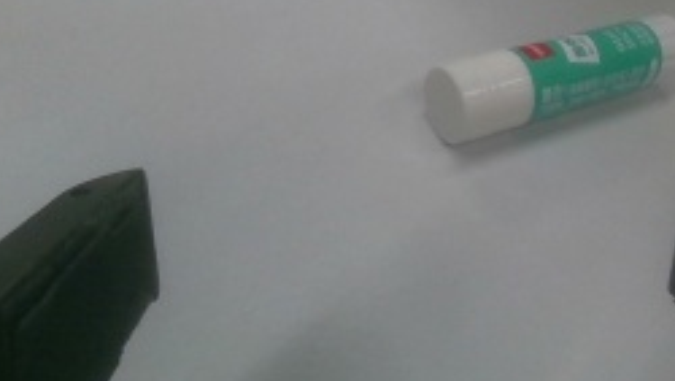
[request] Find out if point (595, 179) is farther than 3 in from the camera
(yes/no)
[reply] Yes.
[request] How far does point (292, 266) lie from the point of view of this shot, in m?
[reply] 0.162 m.
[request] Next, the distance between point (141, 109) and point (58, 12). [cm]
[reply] 6.2 cm.
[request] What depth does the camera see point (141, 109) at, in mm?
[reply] 192 mm.
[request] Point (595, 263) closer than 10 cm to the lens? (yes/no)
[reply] No.
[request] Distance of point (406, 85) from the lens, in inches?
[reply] 8.2 in.
